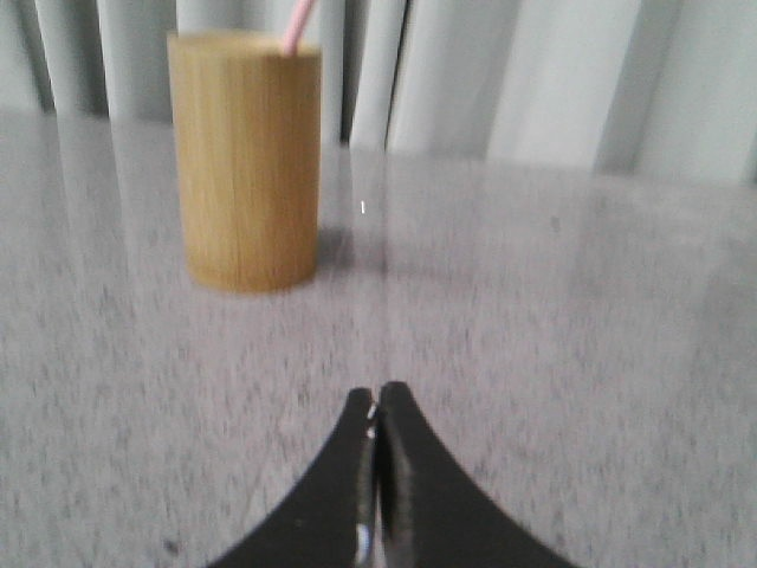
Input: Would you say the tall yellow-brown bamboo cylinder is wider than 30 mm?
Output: Yep
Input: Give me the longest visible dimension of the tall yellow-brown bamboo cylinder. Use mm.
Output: 152
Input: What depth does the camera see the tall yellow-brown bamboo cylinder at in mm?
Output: 284
